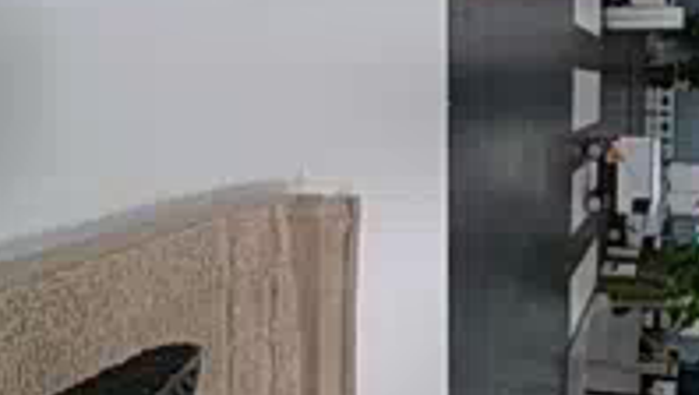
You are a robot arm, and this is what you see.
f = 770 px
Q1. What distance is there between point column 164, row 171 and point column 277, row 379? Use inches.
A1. Approximately 4.4 in.

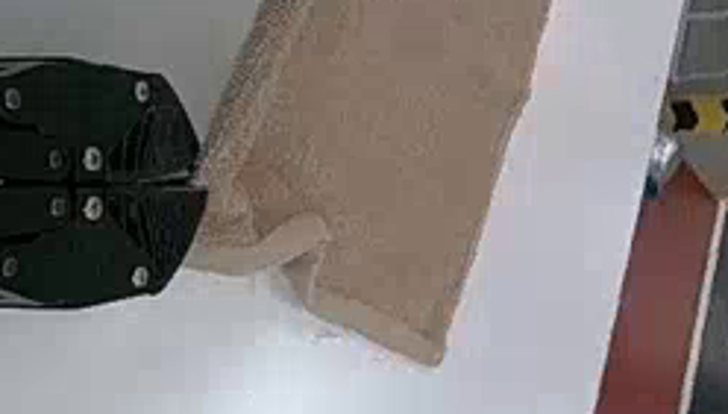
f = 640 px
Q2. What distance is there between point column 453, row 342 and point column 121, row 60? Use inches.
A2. Approximately 10.5 in.

